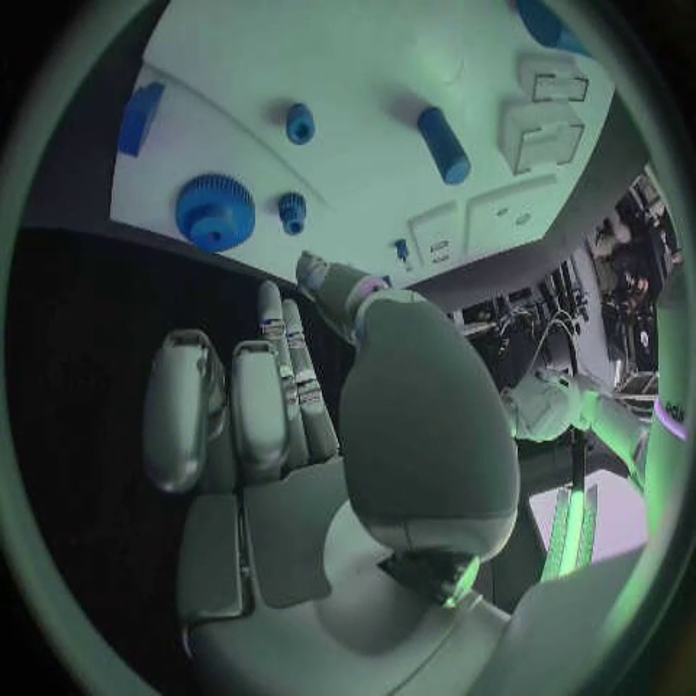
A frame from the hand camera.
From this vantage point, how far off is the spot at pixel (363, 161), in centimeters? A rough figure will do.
Close to 11 centimeters.
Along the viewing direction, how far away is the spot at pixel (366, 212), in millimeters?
Roughly 158 millimeters from the viewpoint.
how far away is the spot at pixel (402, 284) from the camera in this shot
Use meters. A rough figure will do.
It's about 0.33 meters away.
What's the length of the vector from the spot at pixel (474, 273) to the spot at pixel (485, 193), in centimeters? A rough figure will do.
I get 22 centimeters.
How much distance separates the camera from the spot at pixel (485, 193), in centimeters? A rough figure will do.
Its depth is about 14 centimeters.
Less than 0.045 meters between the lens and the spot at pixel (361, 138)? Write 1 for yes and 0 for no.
0
